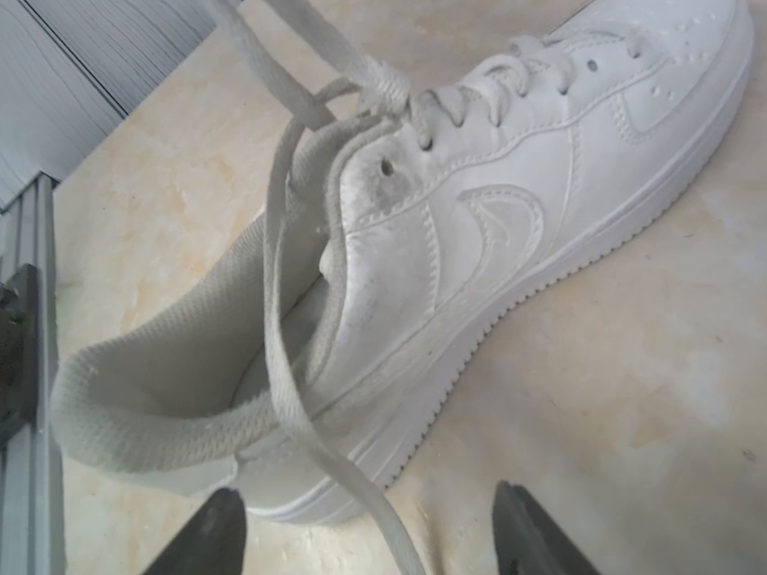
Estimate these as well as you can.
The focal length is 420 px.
Input: How far should the hand move laterally to line up with the shoe at column 446, row 200?
[A] 2 cm right [B] 2 cm left
Output: [A] 2 cm right
Input: How much reach is still needed along the approach axis to get level with the shoe at column 446, row 200?
[A] 9 cm [B] 15 cm [C] 26 cm [D] 5 cm
Output: [D] 5 cm
Input: Do the fingers need to come up or go down in the wrist cam's view to aim at the shoe at column 446, row 200?
[A] down [B] up
Output: [B] up
